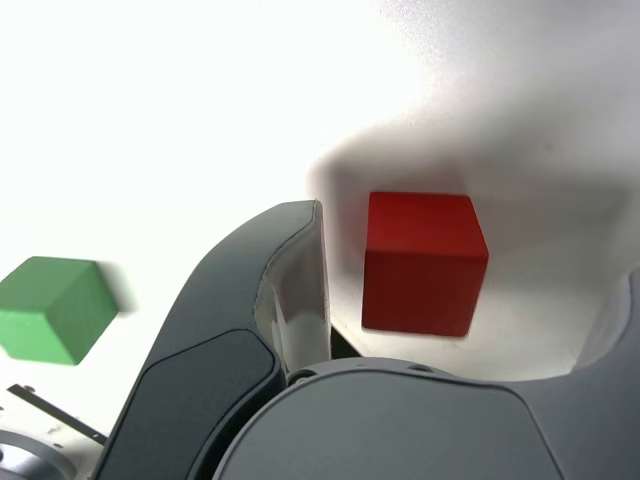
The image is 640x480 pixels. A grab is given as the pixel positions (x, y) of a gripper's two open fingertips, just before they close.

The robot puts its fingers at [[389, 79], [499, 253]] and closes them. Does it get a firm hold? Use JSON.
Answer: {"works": false, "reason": "slips"}

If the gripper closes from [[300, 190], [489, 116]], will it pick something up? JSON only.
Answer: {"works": false, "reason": "slips"}

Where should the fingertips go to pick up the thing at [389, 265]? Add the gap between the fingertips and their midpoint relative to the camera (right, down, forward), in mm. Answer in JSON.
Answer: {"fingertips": [[340, 242], [495, 252]], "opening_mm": 62, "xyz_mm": [40, 3, 158]}

